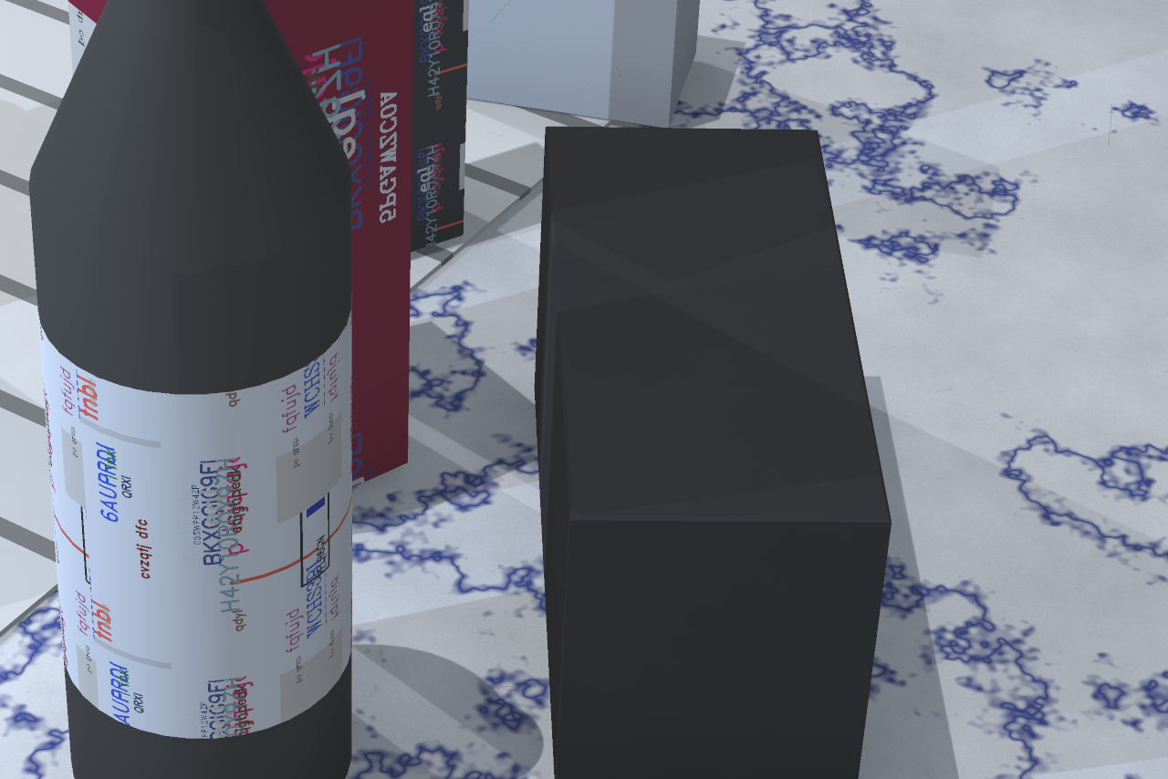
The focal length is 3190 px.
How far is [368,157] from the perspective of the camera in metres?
0.891

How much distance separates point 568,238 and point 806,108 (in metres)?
0.268

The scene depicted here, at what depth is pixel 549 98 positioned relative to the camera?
44.48 inches

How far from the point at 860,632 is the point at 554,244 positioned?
148mm

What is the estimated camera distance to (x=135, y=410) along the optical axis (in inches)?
29.65

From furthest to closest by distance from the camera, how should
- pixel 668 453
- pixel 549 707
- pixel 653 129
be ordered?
pixel 653 129 → pixel 549 707 → pixel 668 453

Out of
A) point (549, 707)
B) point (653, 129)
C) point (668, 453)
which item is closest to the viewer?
point (668, 453)

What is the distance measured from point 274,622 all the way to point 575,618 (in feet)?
0.256

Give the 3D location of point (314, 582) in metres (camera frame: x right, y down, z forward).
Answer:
(-0.068, 0.048, 0.802)

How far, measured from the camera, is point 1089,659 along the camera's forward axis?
3.000 feet

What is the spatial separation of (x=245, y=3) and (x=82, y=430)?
4.55 inches

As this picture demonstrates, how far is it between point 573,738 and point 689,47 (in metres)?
0.373

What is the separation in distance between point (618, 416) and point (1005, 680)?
0.498ft

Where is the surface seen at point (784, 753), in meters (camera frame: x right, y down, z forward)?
(0.053, 0.097, 0.852)

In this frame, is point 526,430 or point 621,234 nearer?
point 621,234

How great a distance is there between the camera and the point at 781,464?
821 mm

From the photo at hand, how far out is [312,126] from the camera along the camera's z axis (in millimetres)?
742

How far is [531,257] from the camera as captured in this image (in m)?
1.064

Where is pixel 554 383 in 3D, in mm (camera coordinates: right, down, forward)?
(-8, -2, 882)

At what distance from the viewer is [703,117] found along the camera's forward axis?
113.9cm

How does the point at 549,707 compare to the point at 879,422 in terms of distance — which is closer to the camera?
the point at 549,707

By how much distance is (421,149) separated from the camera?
103.6 cm
